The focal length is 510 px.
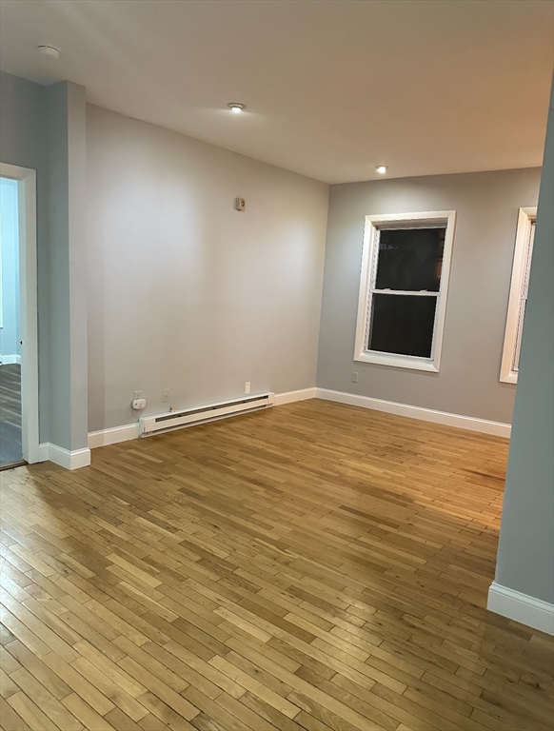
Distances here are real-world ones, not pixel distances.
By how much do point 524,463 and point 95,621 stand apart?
1.94 m

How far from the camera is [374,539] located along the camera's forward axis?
2977mm

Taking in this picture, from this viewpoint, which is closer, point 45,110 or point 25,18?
point 25,18

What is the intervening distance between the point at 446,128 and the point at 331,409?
325 cm

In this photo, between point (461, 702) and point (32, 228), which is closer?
point (461, 702)

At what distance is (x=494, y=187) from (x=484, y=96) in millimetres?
2110

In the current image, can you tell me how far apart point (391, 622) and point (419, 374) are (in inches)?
152

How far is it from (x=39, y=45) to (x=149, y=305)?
206cm

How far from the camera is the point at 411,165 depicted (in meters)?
5.05

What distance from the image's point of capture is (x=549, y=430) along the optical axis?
6.97 ft

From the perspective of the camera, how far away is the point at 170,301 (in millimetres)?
4652

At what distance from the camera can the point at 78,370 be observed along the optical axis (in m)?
3.71

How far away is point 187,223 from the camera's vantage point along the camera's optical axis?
4703 millimetres

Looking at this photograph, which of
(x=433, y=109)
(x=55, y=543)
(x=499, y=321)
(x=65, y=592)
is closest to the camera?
(x=65, y=592)

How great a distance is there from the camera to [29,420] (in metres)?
3.76

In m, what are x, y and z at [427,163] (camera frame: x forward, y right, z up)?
(4.95, 1.47, 1.97)

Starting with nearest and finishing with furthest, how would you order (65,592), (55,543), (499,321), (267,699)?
(267,699), (65,592), (55,543), (499,321)

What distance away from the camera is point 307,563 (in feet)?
8.75

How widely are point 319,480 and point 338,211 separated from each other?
12.1ft

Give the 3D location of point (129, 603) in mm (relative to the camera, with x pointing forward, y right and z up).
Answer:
(2244, -649, -1052)

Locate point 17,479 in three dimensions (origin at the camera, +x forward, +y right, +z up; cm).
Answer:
(352, -180, -79)

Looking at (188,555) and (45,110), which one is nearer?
(188,555)

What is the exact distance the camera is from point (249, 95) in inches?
134
